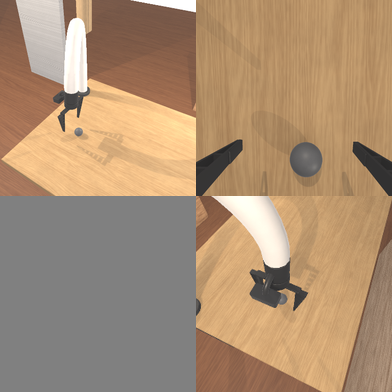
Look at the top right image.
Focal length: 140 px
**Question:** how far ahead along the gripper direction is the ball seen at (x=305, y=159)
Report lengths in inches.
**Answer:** 1.0 inches.

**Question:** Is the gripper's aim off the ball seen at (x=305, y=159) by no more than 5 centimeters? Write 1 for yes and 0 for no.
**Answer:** 1

